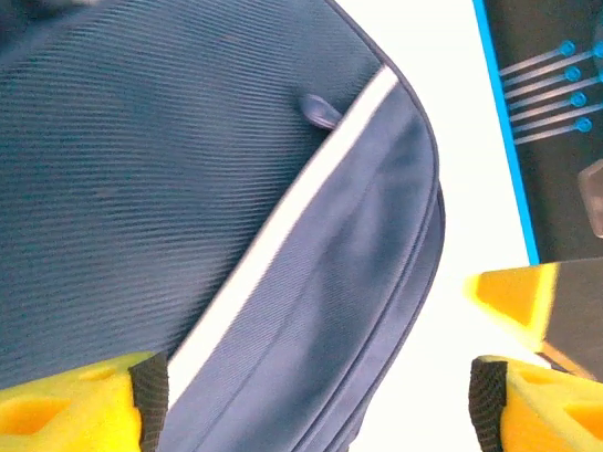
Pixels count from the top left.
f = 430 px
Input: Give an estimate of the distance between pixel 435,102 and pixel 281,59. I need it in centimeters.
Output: around 34 cm
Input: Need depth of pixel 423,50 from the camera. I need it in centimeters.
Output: around 49 cm
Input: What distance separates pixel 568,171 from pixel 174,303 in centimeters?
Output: around 65 cm
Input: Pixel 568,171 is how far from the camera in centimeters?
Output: around 62 cm
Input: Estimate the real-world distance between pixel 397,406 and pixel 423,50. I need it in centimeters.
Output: around 39 cm
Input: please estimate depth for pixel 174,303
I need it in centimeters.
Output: around 15 cm
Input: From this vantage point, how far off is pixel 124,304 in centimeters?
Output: around 14 cm
